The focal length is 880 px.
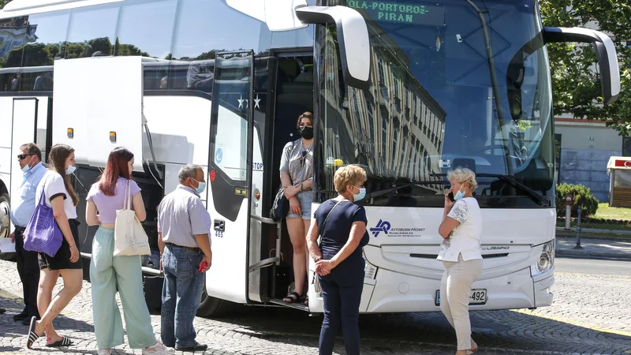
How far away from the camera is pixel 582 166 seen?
1740 inches

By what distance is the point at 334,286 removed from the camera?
270 inches

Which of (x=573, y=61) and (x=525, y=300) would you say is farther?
(x=573, y=61)

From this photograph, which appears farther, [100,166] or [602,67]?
[100,166]

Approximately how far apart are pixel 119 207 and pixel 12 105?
653cm

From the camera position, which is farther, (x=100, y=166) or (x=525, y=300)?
(x=100, y=166)

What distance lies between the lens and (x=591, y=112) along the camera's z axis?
93.1 ft

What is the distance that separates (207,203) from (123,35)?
9.41 ft

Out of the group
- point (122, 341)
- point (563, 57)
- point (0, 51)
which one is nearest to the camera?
point (122, 341)

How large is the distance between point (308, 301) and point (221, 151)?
1914mm

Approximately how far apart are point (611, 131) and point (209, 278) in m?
39.6

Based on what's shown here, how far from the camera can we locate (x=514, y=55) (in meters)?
8.52

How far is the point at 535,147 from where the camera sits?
8.47m

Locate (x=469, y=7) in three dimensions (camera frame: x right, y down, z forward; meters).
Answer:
(1.47, -1.62, 8.41)

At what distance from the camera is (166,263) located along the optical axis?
309 inches

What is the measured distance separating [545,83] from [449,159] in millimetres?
1510

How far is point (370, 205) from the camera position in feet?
25.7

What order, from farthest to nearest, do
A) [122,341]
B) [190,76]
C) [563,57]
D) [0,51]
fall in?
[563,57]
[0,51]
[190,76]
[122,341]

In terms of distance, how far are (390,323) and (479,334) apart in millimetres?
1032

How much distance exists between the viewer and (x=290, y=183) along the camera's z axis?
27.8 ft

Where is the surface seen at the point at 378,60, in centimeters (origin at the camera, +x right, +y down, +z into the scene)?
(57, -105, 794)

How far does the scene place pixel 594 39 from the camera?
8648mm

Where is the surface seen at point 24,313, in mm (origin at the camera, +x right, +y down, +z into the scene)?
(-3004, 1402, 9109)
